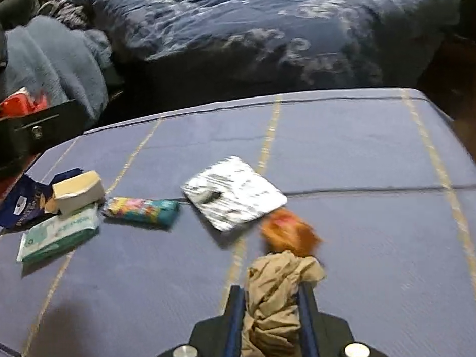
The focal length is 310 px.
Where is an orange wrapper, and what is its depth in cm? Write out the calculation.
Position in the image: (289, 232)
Opposite edges: (263, 218), (315, 253)
Apparent size = sqrt((315 - 263)^2 + (253 - 218)^2) = 63 px
Actual size ≈ 4.1 cm
Distance from the camera = focal length * actual size / apparent size = 310 * 4.1 / 63 = 20.2 cm
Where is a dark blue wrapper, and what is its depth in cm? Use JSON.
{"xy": [23, 204], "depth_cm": 28.8}
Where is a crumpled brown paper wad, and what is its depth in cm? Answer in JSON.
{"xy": [274, 314], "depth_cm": 10.7}
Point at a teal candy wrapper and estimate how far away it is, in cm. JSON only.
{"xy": [142, 209], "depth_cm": 24.1}
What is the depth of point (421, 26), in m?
0.74
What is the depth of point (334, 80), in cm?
45.3
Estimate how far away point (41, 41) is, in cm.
51.6
